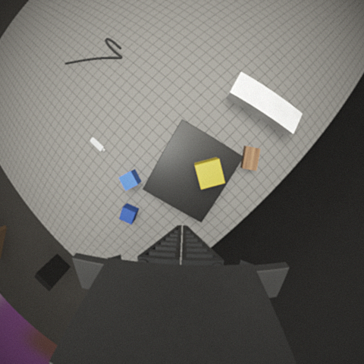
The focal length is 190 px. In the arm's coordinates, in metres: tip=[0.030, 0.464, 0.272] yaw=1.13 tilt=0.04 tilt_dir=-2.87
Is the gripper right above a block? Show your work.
Block: pixel (250, 158)
Where the gripper would land: (187, 178)
Error right in the image ≈ 0.125 m
Error up in the image ≈ 0.046 m
Image right, in the arm's axes = (cos(yaw), sin(yaw)) = (cos(1.13), sin(1.13)) = (0.427, 0.904)
Image up, in the arm's axes = (-sin(yaw), cos(yaw)) = (-0.904, 0.427)
Move = error right × image right + error up × image up = 0.125 × (0.427, 0.904) + 0.046 × (-0.904, 0.427) = (0.012, 0.133) m
Goal = tip + move = (0.030, 0.464) + (0.012, 0.133) = (0.042, 0.597) m
Distance to move = √(0.012² + 0.133²) = 0.134 m
Lined up (within 0.02 m)? 0.134 ≥ 0.02, so no
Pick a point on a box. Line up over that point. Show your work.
Box: pixel (181, 172)
Where the gripper would land: (187, 178)
Error right in the image ≈ -0.012 m
Error up in the image ≈ 0.011 m
Image right, in the arm's axes = (cos(yaw), sin(yaw)) = (cos(1.13), sin(1.13)) = (0.427, 0.904)
Image up, in the arm's axes = (-sin(yaw), cos(yaw)) = (-0.904, 0.427)
Move = error right × image right + error up × image up = -0.012 × (0.427, 0.904) + 0.011 × (-0.904, 0.427) = (-0.015, -0.006) m
Goal = tip + move = (0.030, 0.464) + (-0.015, -0.006) = (0.015, 0.458) m
Distance to move = √((-0.015)² + (-0.006)²) = 0.016 m
Lined up before moving (within 0.02 m)? 0.016 < 0.02, so yes
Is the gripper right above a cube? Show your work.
Cube: pixel (209, 173)
Where the gripper would land: (187, 178)
Error right in the image ≈ 0.038 m
Error up in the image ≈ 0.019 m
Image right, in the arm's axes = (cos(yaw), sin(yaw)) = (cos(1.13), sin(1.13)) = (0.427, 0.904)
Image up, in the arm's axes = (-sin(yaw), cos(yaw)) = (-0.904, 0.427)
Move = error right × image right + error up × image up = 0.038 × (0.427, 0.904) + 0.019 × (-0.904, 0.427) = (-0.001, 0.042) m
Goal = tip + move = (0.030, 0.464) + (-0.001, 0.042) = (0.029, 0.506) m
Distance to move = √((-0.001)² + 0.042²) = 0.042 m
Lined up (within 0.02 m)? 0.042 ≥ 0.02, so no
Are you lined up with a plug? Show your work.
Plug: pixel (97, 144)
Where the gripper would land: (187, 178)
Error right in the image ≈ -0.202 m
Error up in the image ≈ 0.062 m
Image right, in the arm's axes = (cos(yaw), sin(yaw)) = (cos(1.13), sin(1.13)) = (0.427, 0.904)
Image up, in the arm's axes = (-sin(yaw), cos(yaw)) = (-0.904, 0.427)
Move = error right × image right + error up × image up = -0.202 × (0.427, 0.904) + 0.062 × (-0.904, 0.427) = (-0.142, -0.156) m
Goal = tip + move = (0.030, 0.464) + (-0.142, -0.156) = (-0.112, 0.308) m
Distance to move = √((-0.142)² + (-0.156)²) = 0.211 m
Lined up (within 0.02 m)? 0.211 ≥ 0.02, so no
